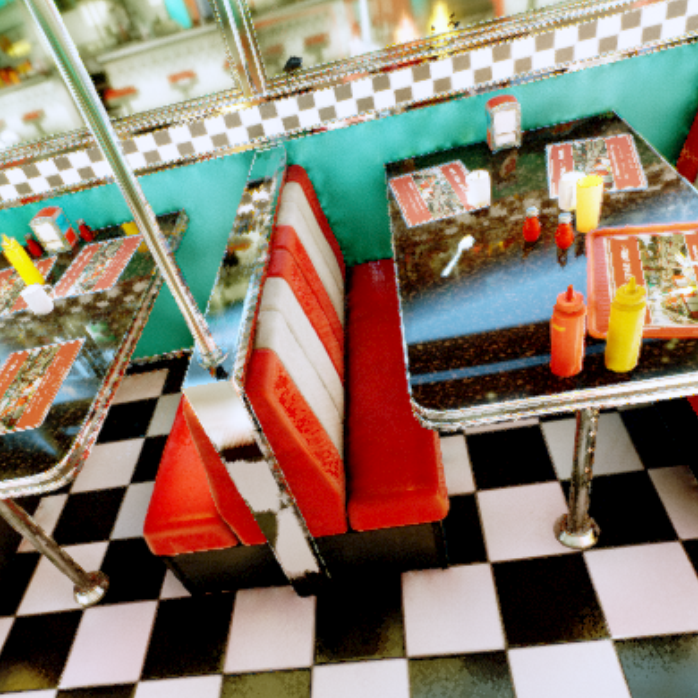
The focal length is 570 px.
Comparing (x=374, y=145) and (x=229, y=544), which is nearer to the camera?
(x=229, y=544)

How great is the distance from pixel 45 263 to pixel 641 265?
99.6 inches

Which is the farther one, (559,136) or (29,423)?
(559,136)

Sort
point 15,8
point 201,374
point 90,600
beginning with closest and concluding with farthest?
1. point 201,374
2. point 90,600
3. point 15,8

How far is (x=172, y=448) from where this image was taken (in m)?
2.23

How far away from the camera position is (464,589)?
1976 mm

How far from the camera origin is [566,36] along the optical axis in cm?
253

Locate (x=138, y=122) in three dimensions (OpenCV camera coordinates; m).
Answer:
(-0.94, -0.98, 2.73)

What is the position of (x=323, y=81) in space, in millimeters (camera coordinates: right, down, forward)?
(-111, -1094, 2607)

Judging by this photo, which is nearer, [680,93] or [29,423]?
[29,423]

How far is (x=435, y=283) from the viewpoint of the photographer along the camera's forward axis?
6.28 ft

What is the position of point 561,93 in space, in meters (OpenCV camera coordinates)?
(0.91, -1.06, 2.66)

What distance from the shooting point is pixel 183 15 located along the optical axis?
2.52m

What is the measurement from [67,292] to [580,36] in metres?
2.36

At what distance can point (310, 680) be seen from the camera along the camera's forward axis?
1822 millimetres

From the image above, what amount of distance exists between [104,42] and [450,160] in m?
1.51

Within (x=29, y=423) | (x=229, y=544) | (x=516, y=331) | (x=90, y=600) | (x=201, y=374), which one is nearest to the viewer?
(x=201, y=374)

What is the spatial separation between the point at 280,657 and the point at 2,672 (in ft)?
3.80

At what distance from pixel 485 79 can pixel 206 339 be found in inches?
72.2

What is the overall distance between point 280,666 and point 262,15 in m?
2.52

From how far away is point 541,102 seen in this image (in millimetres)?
2677

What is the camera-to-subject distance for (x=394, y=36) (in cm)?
256

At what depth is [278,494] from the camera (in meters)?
1.71
